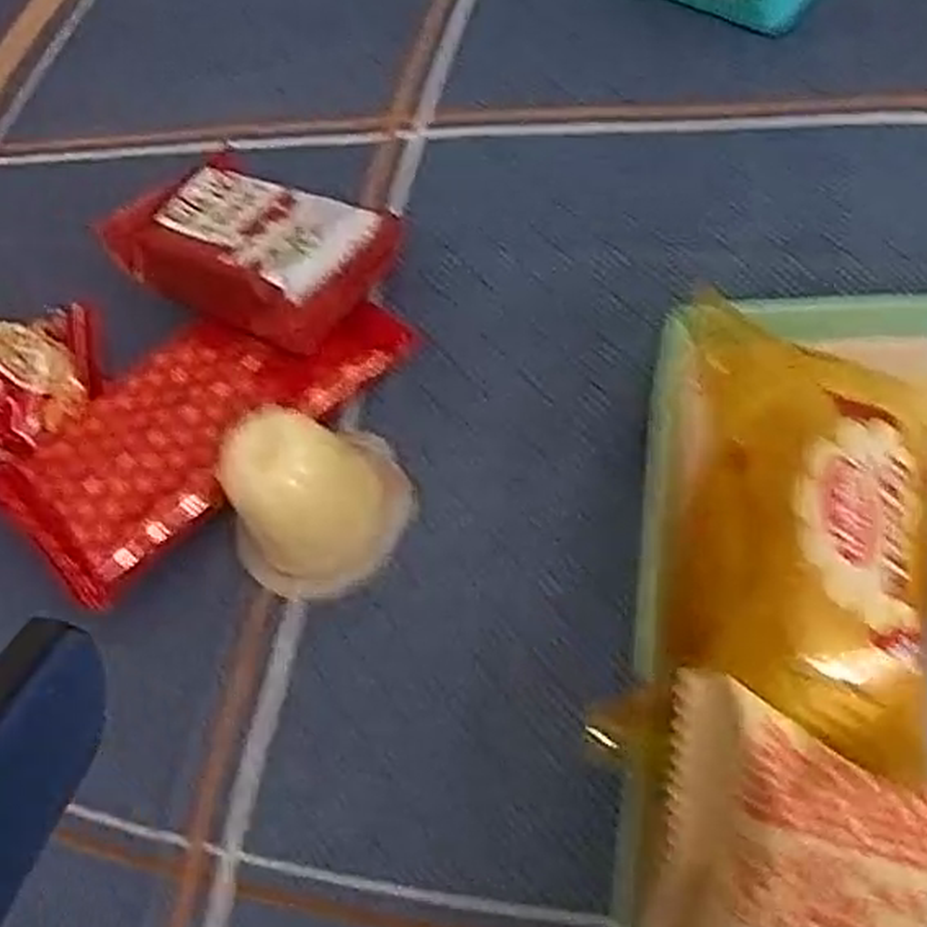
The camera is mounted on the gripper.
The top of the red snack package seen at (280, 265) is 33 millimetres above the work surface.
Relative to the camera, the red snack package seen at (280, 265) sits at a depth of 265 millimetres.
